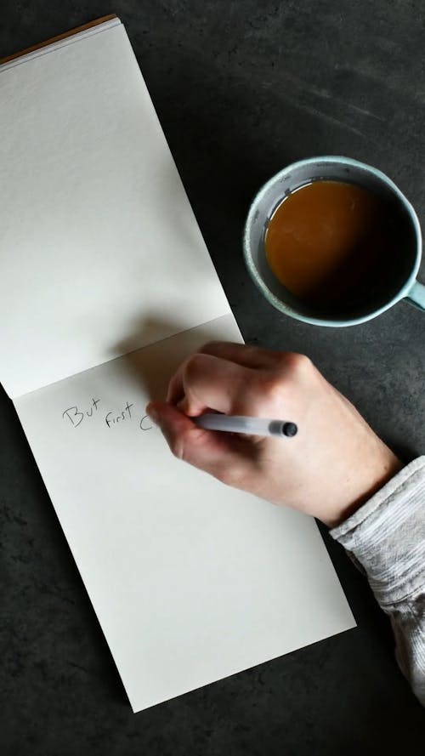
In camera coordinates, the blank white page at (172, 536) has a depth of 0.600 m.
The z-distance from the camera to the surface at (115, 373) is 0.599 m.
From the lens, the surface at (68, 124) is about 0.585 m away.
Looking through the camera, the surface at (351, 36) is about 0.588 m away.
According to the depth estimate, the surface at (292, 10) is 0.589 m from the camera.
